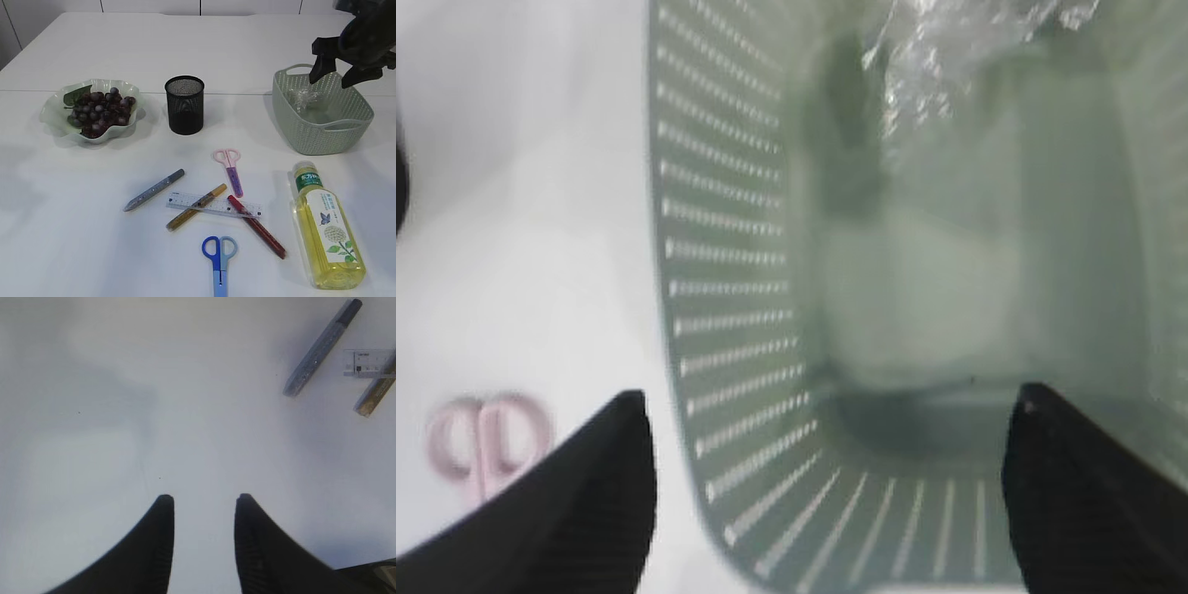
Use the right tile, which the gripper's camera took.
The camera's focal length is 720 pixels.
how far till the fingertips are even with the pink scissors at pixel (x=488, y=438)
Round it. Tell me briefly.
Looks like 15 centimeters.
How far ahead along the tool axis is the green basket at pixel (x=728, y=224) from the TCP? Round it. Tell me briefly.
13 centimeters or so.
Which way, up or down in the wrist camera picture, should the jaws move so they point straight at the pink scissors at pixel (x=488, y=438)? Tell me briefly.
Down in the wrist-cam view.
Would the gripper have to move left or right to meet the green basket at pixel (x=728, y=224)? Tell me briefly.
Pretty sure it's left.
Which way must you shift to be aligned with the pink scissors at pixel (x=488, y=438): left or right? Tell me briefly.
It's left for the pink scissors at pixel (x=488, y=438).
